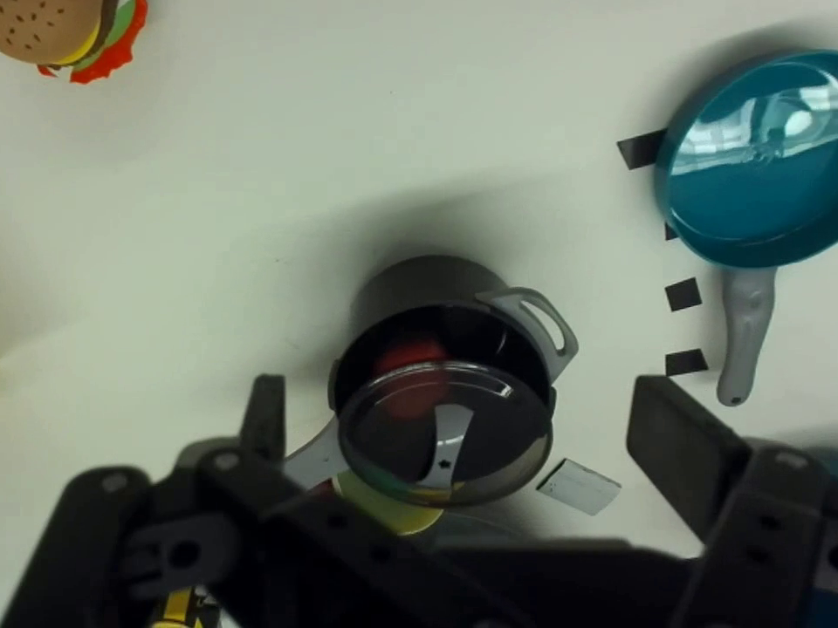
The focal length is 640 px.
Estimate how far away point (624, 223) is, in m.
0.378
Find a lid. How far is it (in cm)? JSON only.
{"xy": [380, 453], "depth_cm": 34.9}
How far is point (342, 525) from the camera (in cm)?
9.1
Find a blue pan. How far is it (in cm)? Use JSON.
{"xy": [759, 166], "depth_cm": 35.2}
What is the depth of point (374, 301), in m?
0.359
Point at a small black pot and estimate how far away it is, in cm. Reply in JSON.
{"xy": [428, 283], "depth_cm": 34.1}
